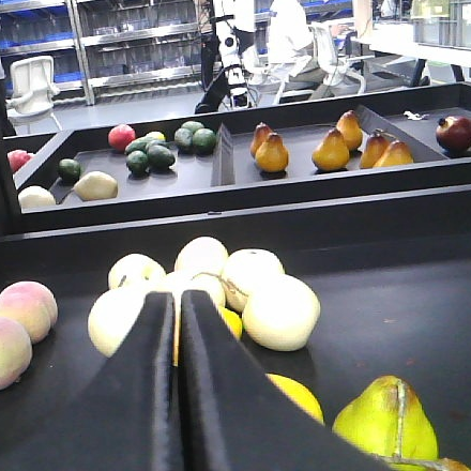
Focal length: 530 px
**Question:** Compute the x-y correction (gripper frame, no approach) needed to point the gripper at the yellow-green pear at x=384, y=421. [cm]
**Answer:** Right 15.4 cm / down 21.7 cm.

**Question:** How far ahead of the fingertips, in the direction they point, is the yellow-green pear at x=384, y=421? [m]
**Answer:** Around 0.197 m.

